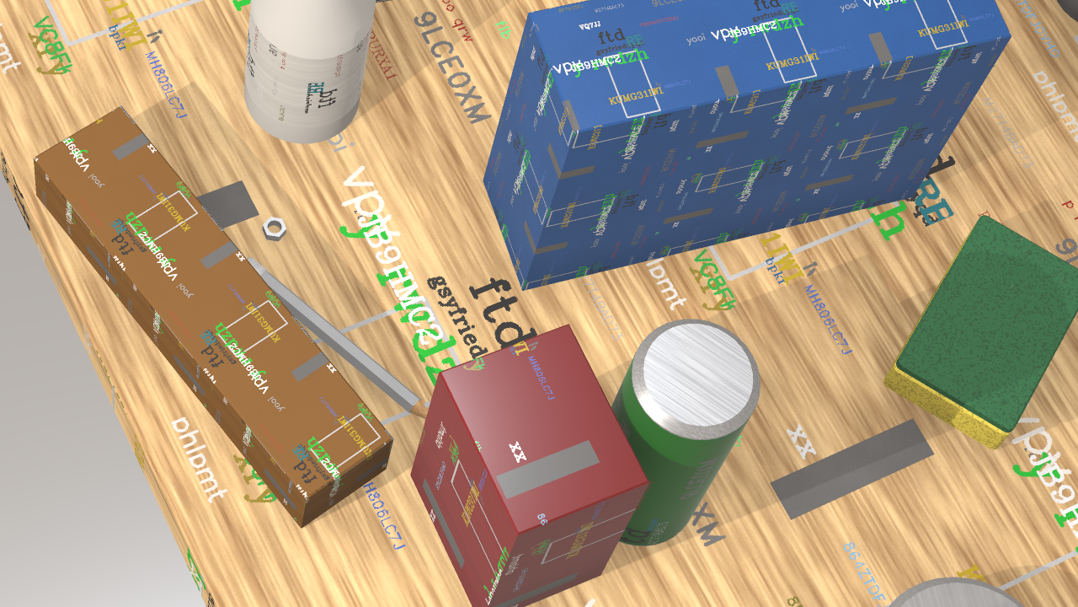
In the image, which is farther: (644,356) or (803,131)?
(803,131)

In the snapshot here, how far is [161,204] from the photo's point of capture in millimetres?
1068

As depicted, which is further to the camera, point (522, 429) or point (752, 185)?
point (752, 185)

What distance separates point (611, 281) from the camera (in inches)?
44.38

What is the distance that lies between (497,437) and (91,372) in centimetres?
86.6

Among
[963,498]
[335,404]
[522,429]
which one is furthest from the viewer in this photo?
[963,498]

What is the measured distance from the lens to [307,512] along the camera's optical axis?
3.400ft

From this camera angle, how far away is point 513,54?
1173mm

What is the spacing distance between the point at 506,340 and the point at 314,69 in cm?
15.2

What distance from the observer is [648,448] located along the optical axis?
0.977 metres

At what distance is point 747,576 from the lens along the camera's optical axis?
1074 mm

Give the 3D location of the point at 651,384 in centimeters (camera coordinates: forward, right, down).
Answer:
(95.8, 4.5, 3.2)

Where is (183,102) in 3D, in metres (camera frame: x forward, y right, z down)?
(1.134, -0.168, -0.095)

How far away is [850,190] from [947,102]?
77 mm

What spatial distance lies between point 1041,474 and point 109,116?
460mm

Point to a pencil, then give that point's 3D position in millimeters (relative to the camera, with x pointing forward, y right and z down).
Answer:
(343, 345), at (1083, -88, 19)

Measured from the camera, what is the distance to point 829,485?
1099mm

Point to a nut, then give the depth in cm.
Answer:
[274,222], 111.1 cm

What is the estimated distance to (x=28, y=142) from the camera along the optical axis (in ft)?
3.651
